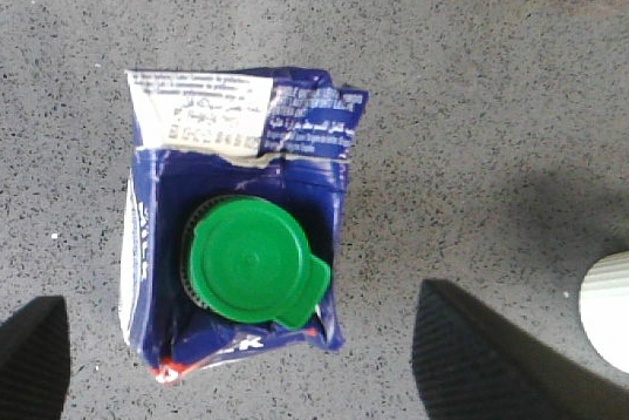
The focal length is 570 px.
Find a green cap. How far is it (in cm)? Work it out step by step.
Pixel: (253, 270)
Edges: (194, 232), (322, 296)
Apparent size = sqrt((322 - 194)**2 + (296 - 232)**2) = 143 px
Real size ~ 3.8 cm
Depth = focal length * real size / apparent size = 570 * 3.8 / 143 = 15.1 cm
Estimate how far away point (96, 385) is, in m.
0.321
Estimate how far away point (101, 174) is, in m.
0.352
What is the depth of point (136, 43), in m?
0.378
